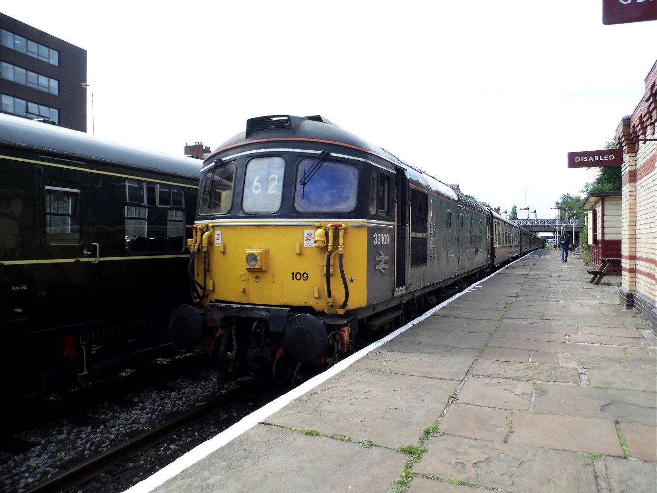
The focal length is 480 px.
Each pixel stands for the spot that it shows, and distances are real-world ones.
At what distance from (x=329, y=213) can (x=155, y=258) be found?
3.04 meters

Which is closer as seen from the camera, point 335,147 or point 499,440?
point 499,440

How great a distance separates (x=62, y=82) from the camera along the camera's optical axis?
36.5m

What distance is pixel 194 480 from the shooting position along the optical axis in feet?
10.1

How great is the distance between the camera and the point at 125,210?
22.5 feet

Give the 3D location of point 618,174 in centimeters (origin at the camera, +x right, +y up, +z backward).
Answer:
(2489, 617, -4153)

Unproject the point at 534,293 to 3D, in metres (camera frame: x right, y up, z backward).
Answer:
(5.50, -1.26, -12.93)

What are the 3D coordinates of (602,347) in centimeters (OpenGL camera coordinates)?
(371, -136, -654)

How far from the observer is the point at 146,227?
23.9ft

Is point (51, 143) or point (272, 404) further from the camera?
point (51, 143)

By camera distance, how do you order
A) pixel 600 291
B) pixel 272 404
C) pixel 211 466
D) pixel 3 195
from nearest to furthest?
1. pixel 211 466
2. pixel 272 404
3. pixel 3 195
4. pixel 600 291

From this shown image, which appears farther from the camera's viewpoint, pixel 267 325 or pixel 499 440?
pixel 267 325

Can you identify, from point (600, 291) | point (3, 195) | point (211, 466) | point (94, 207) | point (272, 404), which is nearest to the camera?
point (211, 466)

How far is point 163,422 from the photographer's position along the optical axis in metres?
5.56

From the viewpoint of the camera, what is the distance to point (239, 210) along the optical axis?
21.0 ft

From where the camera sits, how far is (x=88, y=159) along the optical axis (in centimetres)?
634

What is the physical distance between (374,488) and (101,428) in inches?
147

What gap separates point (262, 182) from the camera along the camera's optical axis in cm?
633

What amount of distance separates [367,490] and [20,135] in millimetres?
5335

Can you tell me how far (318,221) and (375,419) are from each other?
2627 millimetres

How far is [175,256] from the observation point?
307 inches

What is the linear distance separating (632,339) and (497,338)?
1892 millimetres

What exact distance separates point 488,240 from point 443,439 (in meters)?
16.0
